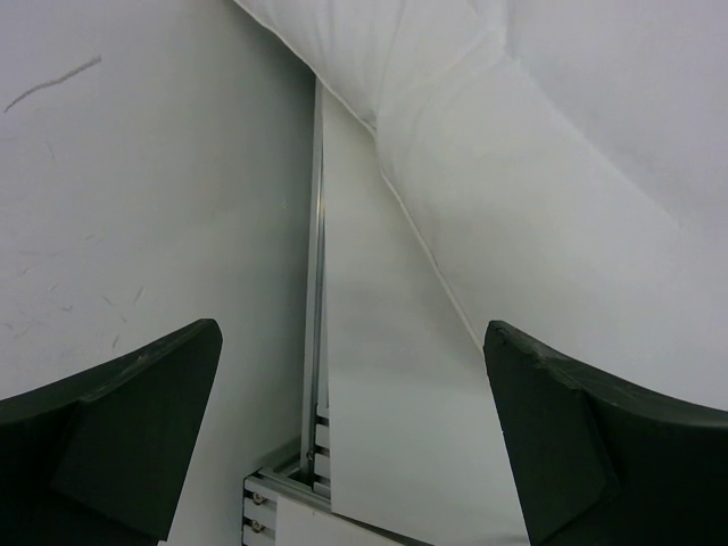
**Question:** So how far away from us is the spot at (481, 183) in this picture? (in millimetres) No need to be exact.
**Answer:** 224 millimeters

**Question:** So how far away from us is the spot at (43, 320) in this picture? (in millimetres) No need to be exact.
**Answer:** 294 millimeters

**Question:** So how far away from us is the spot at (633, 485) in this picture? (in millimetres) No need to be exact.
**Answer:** 66 millimeters

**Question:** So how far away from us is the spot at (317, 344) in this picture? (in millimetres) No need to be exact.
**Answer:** 452 millimeters

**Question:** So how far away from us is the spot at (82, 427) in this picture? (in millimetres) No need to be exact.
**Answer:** 80 millimeters

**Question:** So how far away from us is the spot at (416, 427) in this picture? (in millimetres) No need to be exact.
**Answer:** 349 millimeters

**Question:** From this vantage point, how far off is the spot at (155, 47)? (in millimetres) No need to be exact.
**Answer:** 338 millimeters

